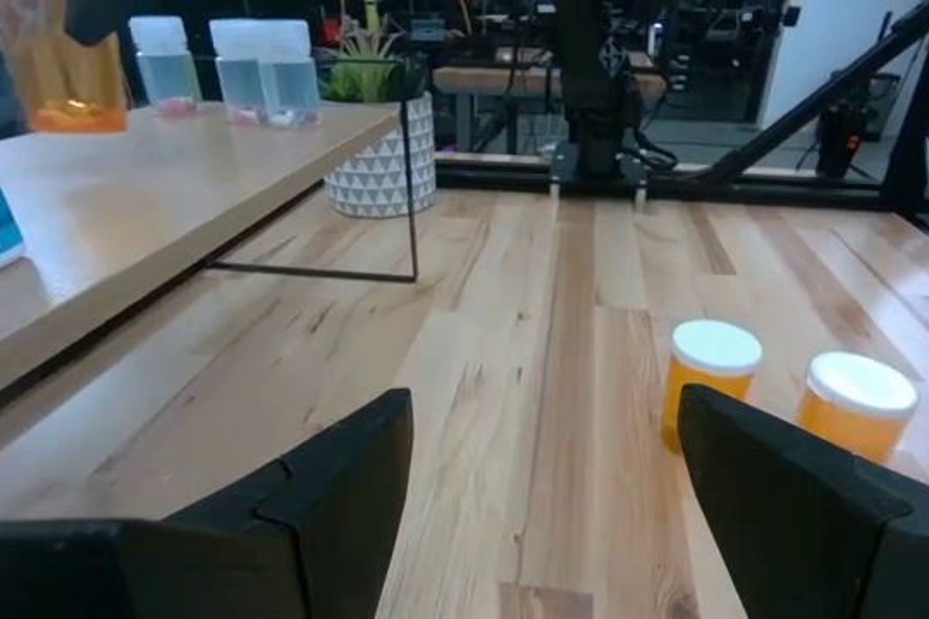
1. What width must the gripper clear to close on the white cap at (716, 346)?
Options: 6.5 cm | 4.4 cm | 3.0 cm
4.4 cm
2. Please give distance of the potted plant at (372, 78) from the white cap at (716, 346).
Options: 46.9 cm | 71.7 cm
46.9 cm
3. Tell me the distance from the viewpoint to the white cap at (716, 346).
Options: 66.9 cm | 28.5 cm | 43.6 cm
28.5 cm
